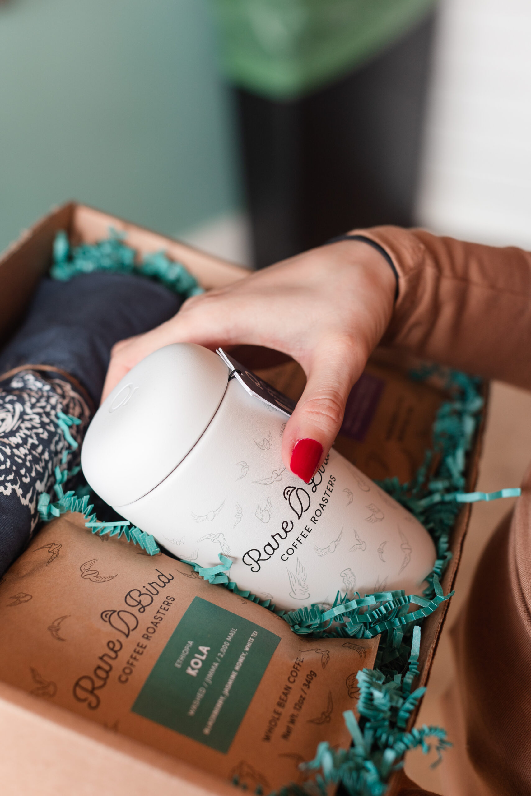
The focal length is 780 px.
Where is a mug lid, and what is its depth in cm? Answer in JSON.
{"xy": [151, 421], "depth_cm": 31.8}
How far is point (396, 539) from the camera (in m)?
0.361
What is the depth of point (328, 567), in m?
0.343
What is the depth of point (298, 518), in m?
0.335
